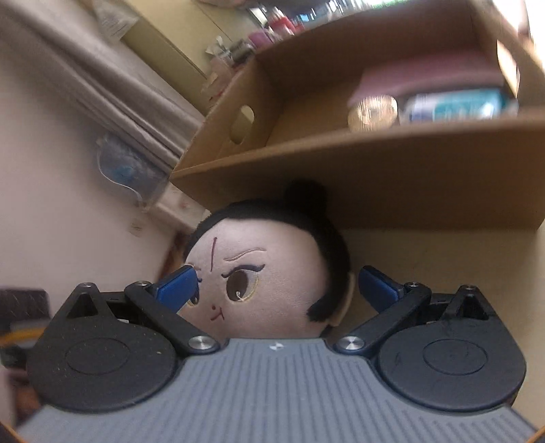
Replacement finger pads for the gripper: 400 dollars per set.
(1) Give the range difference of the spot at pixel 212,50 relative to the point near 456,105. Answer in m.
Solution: It's 0.991 m deeper.
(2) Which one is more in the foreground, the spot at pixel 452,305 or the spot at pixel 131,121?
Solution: The spot at pixel 452,305 is closer to the camera.
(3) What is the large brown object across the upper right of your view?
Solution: An open cardboard box.
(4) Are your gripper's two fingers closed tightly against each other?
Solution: No, there is a gap between the two fingers.
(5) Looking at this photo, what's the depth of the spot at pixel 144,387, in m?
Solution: Estimated at 0.039 m.
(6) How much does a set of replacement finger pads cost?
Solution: 400 dollars.
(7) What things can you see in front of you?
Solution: A doll-like head with a drawn face, an open box with items inside, grey fabric, and black gripper fingers.
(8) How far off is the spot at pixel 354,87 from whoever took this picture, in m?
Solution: 0.371 m from the camera.
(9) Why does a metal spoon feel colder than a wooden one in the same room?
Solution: Metal conducts heat away from your hand faster than wood does.
